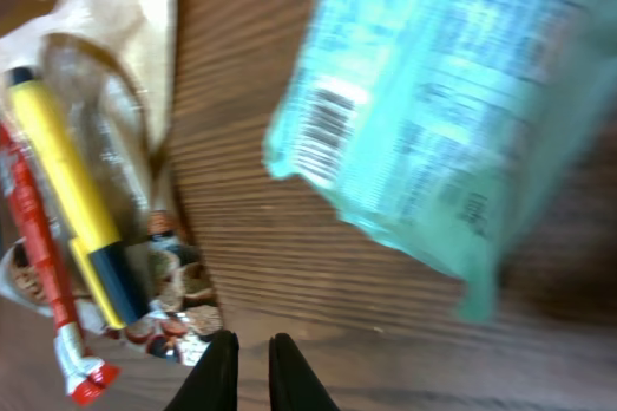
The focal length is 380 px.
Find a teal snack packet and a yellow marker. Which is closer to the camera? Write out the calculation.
Teal snack packet: pixel (438, 117), depth ≈ 9.3 cm
Yellow marker: pixel (97, 246), depth ≈ 15.5 cm
Depths: 9.3 < 15.5
Closer to the camera: teal snack packet
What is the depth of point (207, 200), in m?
0.17
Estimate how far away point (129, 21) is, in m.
0.15
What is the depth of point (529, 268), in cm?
9.6
